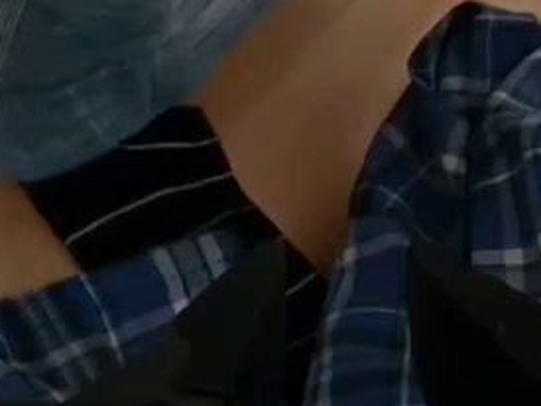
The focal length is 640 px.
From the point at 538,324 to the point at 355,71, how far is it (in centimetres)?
29.3

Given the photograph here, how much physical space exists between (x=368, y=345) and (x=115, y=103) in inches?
4.20

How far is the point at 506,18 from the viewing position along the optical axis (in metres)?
0.248

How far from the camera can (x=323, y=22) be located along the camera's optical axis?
1.196ft

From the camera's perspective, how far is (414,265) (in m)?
0.100

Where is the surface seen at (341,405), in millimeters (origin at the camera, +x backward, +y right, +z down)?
(-192, 21, 59)

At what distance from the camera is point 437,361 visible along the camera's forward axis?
0.091 m

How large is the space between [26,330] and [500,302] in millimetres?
178

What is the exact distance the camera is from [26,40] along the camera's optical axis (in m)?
0.151

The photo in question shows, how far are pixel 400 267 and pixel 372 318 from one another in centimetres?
2.0

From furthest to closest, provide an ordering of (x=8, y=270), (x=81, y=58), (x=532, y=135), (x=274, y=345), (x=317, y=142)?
(x=317, y=142) > (x=8, y=270) > (x=532, y=135) > (x=81, y=58) > (x=274, y=345)

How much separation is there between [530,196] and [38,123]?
145 millimetres

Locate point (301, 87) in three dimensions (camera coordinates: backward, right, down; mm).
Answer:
(-335, 17, -61)

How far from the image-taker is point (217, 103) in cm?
31.2

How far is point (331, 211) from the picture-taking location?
0.994 feet

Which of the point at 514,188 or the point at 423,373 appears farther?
the point at 514,188

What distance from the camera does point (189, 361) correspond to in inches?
2.62

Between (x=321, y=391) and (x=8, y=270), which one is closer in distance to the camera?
(x=321, y=391)

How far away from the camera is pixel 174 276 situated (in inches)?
9.34

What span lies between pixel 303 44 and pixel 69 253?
0.576ft

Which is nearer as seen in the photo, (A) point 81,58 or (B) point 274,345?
(B) point 274,345

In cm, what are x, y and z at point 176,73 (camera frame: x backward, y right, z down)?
(-19.7, -2.9, -4.0)

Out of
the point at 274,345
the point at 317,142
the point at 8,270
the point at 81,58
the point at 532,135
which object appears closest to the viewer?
the point at 274,345
